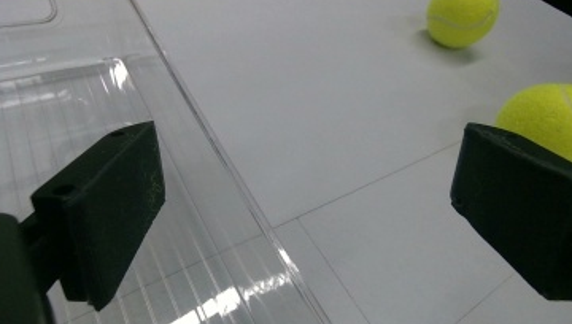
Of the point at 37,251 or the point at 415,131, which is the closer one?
the point at 37,251

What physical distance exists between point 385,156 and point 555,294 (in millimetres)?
183

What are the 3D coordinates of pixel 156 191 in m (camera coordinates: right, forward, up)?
(-0.035, 0.094, -0.008)

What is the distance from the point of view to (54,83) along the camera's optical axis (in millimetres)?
237

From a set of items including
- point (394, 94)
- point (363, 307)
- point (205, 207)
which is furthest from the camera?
point (394, 94)

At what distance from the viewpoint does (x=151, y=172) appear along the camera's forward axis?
92mm

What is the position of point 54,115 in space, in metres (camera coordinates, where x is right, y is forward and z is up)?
(-0.147, 0.218, 0.030)

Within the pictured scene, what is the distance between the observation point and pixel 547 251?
0.069 meters

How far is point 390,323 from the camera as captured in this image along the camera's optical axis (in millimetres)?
170

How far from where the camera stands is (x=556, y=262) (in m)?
0.067

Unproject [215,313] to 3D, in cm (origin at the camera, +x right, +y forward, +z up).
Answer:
(-3.3, 15.8, -7.1)

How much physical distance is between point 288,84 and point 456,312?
0.196 metres

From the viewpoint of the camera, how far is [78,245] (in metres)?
0.064

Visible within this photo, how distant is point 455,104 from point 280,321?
248 mm

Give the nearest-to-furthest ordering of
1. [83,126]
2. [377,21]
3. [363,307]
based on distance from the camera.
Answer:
[363,307], [83,126], [377,21]

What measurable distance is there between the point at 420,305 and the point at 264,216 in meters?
0.096

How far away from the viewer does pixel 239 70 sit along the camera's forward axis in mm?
283

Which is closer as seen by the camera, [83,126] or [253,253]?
[253,253]

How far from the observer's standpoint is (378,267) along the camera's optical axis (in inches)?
7.46

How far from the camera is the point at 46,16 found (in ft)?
0.953

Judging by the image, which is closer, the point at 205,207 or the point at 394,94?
the point at 205,207

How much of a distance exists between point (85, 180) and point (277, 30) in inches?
11.73

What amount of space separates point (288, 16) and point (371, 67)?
10.4 cm
